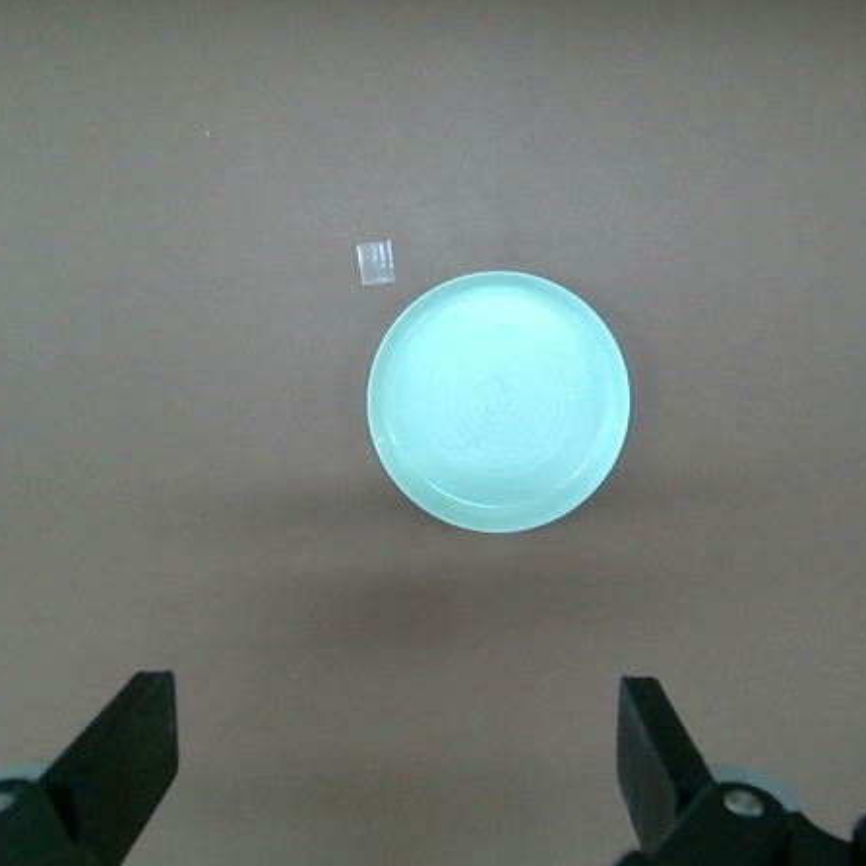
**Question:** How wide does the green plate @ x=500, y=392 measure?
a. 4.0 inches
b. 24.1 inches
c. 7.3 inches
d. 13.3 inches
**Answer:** c

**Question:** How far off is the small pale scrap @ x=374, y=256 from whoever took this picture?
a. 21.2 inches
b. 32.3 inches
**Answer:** a

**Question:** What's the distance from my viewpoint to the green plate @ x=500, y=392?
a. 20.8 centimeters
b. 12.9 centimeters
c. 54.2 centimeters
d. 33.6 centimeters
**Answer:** c

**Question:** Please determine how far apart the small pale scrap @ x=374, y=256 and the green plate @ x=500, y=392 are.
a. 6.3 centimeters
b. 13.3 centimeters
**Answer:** b

